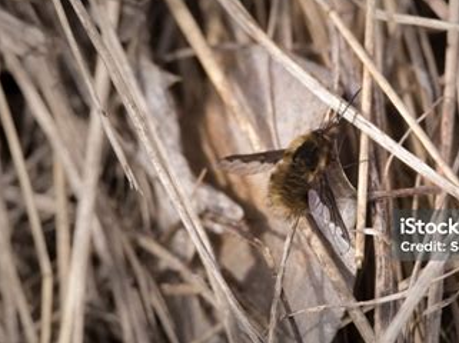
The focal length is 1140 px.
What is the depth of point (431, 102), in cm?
12.3
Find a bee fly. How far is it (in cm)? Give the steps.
Location: (303, 182)
Edge pixels: (275, 150), (353, 270)
Apparent size = √((353 - 275)² + (270 - 150)²) = 143 px
True size ≈ 1.4 cm
Distance = focal length · true size / apparent size = 1140 · 1.4 / 143 = 11.2 cm
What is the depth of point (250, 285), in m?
0.120
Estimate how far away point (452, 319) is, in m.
0.115
